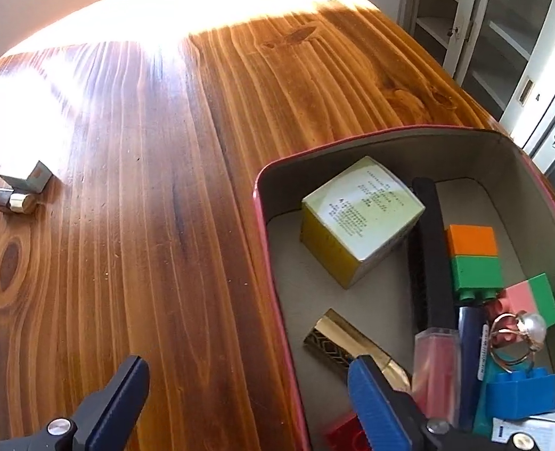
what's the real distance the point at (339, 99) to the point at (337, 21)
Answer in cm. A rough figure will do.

My estimate is 17 centimeters.

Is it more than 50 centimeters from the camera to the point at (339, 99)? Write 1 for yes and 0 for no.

0

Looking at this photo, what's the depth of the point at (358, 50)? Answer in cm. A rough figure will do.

Looks like 31 centimeters.

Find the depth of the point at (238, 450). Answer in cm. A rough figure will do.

The depth is 15 centimeters.

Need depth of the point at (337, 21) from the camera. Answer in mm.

I'd say 347 millimeters.

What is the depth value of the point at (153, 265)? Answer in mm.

The depth is 203 millimeters.

